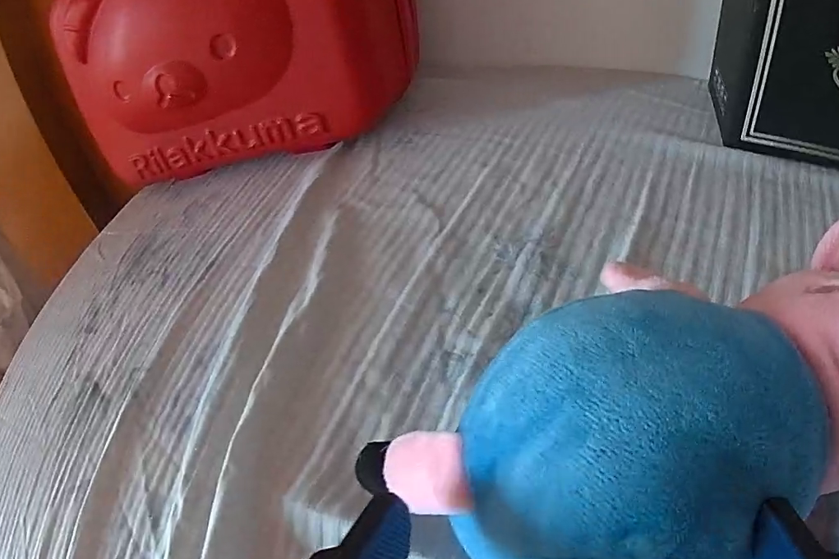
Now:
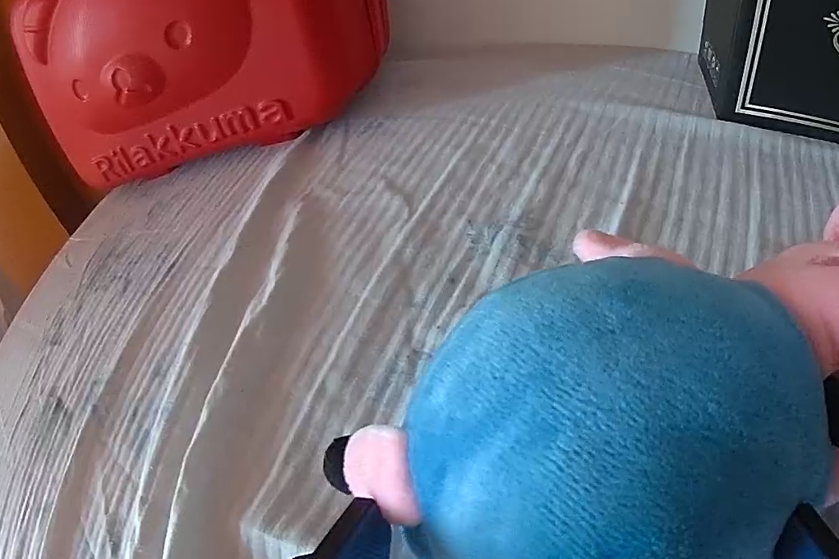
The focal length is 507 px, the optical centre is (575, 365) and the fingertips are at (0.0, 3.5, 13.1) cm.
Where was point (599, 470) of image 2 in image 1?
[620, 464]
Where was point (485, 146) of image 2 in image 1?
[509, 166]
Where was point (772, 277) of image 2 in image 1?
[768, 304]
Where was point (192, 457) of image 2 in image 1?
[239, 439]
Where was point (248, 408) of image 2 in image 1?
[291, 397]
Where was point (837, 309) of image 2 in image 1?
[832, 326]
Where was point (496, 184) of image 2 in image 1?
[520, 203]
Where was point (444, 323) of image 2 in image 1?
[474, 328]
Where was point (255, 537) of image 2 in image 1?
[299, 511]
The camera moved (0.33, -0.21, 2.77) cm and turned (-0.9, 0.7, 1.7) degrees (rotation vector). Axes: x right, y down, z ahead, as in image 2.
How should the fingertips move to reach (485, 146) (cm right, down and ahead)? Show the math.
In image 1: (509, 166)
Lens distortion: too large to triangulate
Estimated depth ≈ 27.7 cm
Right of the camera ≈ -5.3 cm
Down from the camera ≈ -13.0 cm
Offset = (right, down, depth) - fingertips = (-5.3, -13.0, 27.7) - (0.0, 3.5, 13.1) = (-5.3, -16.5, 14.6) cm
Between the fingers? no
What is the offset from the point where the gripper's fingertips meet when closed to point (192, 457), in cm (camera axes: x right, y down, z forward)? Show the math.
In image 1: (239, 439)
Lens distortion: too large to triangulate
Estimated depth ≈ 16.9 cm
Right of the camera ≈ -16.4 cm
Down from the camera ≈ 4.0 cm
Offset = (right, down, depth) - fingertips = (-16.4, 4.0, 16.9) - (0.0, 3.5, 13.1) = (-16.4, 0.5, 3.8) cm
Between the fingers? no
